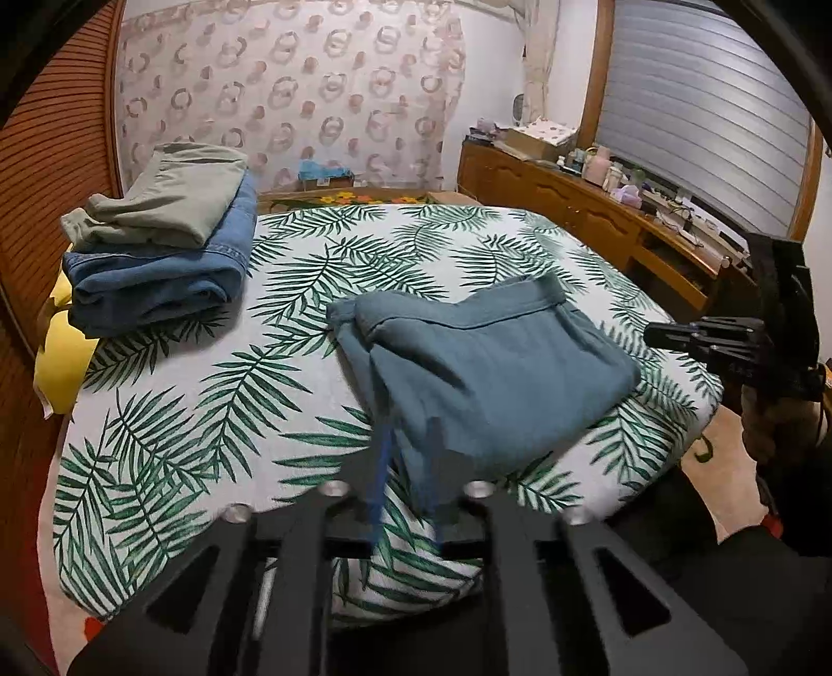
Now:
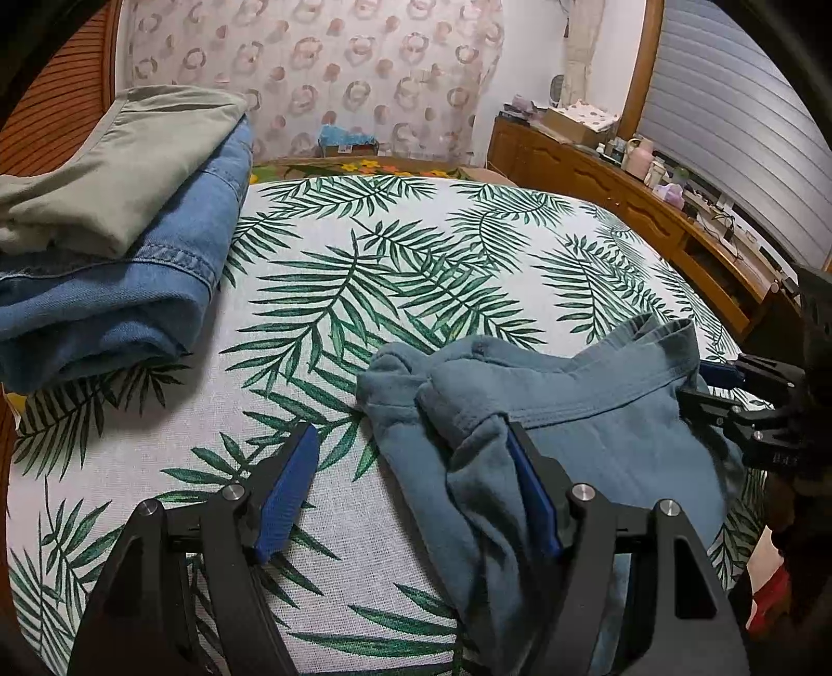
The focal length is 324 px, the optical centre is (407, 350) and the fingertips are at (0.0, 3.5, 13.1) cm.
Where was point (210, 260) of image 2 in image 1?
[244, 255]
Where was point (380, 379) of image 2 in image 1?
[337, 303]
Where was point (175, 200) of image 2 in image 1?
[221, 222]
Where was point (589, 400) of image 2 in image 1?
[466, 315]
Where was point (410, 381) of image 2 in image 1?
[350, 302]
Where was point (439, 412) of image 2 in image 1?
[360, 316]
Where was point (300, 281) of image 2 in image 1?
[292, 273]
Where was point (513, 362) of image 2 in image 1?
[413, 299]
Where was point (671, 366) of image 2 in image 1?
[541, 302]
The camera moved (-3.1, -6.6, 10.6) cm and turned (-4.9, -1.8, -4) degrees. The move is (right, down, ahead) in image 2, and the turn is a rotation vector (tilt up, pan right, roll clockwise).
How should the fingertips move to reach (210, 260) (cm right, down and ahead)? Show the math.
Match in image 1: (244, 255)
Lens distortion: significant, but it mostly cancels in the depth
With the camera's turn undone = (244, 255) rotated by (4.9, 1.8, 4) degrees = (260, 215)
Disparity in x = 260 - 210 = 50 px
Pixels from centre = 260 - 407 = -147 px
Depth = (focal length * move right - pixels from centre * move ahead) / disparity = (324 * (-3.1) - (-147) * 10.6) / 50 = (-1004.4 - (-1558.2)) / 50 = 553.8 / 50 = 11.1 cm
Right of the camera ≈ -8.1 cm
Down from the camera ≈ -3.7 cm
From the fingertips = (right, down, depth) - fingertips = (-8.1, -3.7, 11.1) - (0.0, 3.5, 13.1) = (-8.1, -7.2, -2.0) cm
Between the fingers? no
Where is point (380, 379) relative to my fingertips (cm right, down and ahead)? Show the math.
Match in image 1: (337, 303)
Lens distortion: small
With the camera's turn undone = (337, 303) rotated by (4.9, 1.8, 4) degrees = (351, 270)
Disparity in y = 270 - 379 = -109 px
Pixels from centre = 270 - 350 = -80 px
Depth = (focal length * move down - pixels from centre * move ahead) / disparity = (324 * (-6.6) - (-80) * 10.6) / (-109) = (-2138.4 - (-848)) / (-109) = -1290.4 / (-109) = 11.8 cm
Right of the camera = (x - centre x) * depth / focal length = (380 - 407) * 11.8 / 324 = -1.0 cm
Down from the camera = (y - centre y) * depth / focal length = (379 - 350) * 11.8 / 324 = 1.1 cm
From the fingertips = (right, down, depth) - fingertips = (-1.0, 1.1, 11.8) - (0.0, 3.5, 13.1) = (-1.0, -2.4, -1.3) cm
Between the fingers? no
